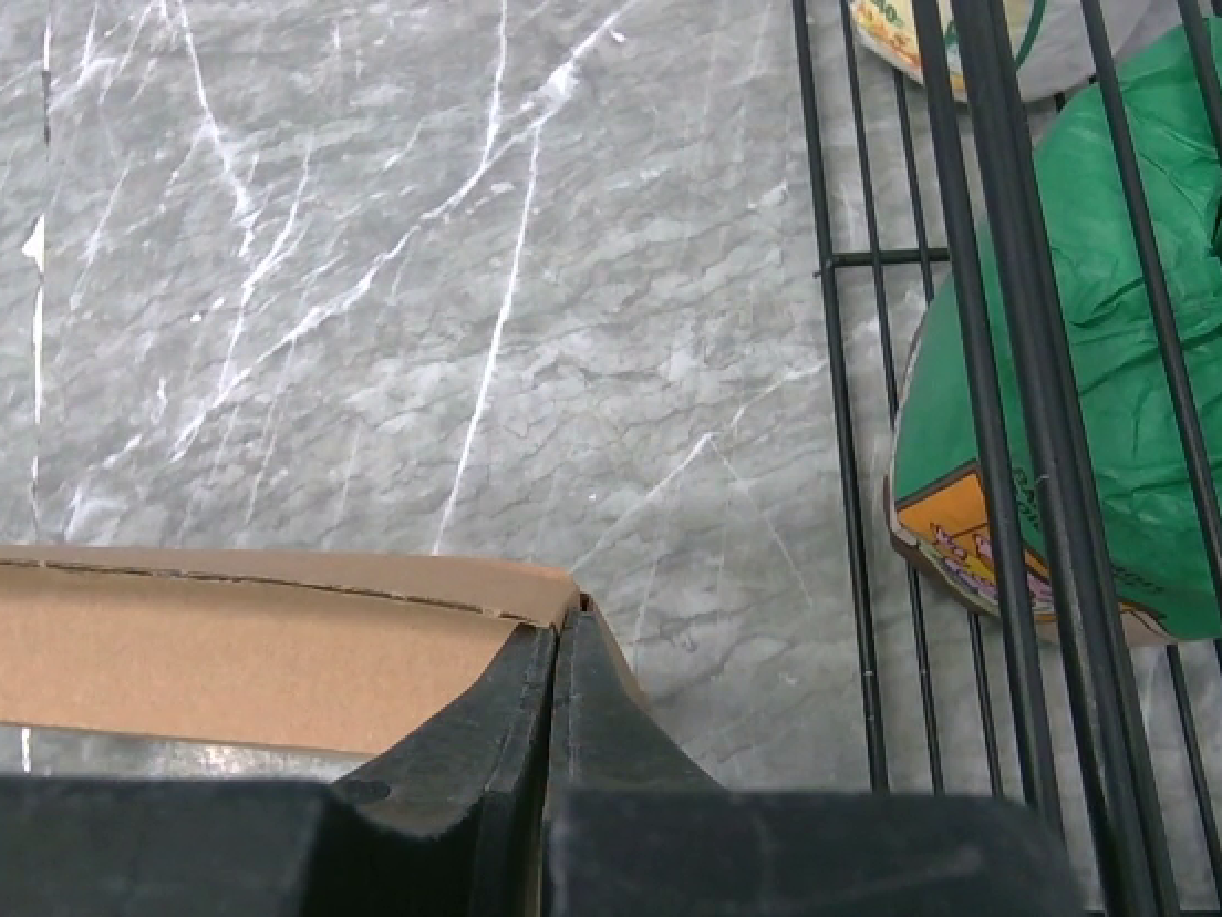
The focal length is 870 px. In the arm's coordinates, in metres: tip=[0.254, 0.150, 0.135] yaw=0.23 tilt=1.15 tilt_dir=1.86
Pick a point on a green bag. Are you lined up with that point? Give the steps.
Green bag: at (1136, 452)
Spot straight below the gripper: (637, 698)
Offset right in the image ≈ 0.103 m
Offset up in the image ≈ 0.032 m
Image right, in the arm's axes = (cos(yaw), sin(yaw)) = (cos(0.23), sin(0.23)) = (0.974, 0.228)
Image up, in the arm's axes = (-sin(yaw), cos(yaw)) = (-0.228, 0.974)
Move = offset right × image right + offset up × image up = 0.103 × (0.974, 0.228) + 0.032 × (-0.228, 0.974) = (0.093, 0.055) m
Target = tip + move = (0.254, 0.150) + (0.093, 0.055) = (0.347, 0.205) m
Length of the move = √(0.093² + 0.055²) = 0.108 m
Lined up (within 0.02 m)? 0.108 ≥ 0.02, so no
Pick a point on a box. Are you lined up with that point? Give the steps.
Box: at (242, 647)
Spot straight below the gripper: (637, 698)
Offset right in the image ≈ -0.057 m
Offset up in the image ≈ -0.001 m
Image right, in the arm's axes = (cos(yaw), sin(yaw)) = (cos(0.23), sin(0.23)) = (0.974, 0.228)
Image up, in the arm's axes = (-sin(yaw), cos(yaw)) = (-0.228, 0.974)
Move = offset right × image right + offset up × image up = -0.057 × (0.974, 0.228) + (-0.001) × (-0.228, 0.974) = (-0.055, -0.014) m
Target = tip + move = (0.254, 0.150) + (-0.055, -0.014) = (0.199, 0.136) m
Length of the move = √((-0.055)² + (-0.014)²) = 0.057 m
Lined up (within 0.02 m)? 0.057 ≥ 0.02, so no
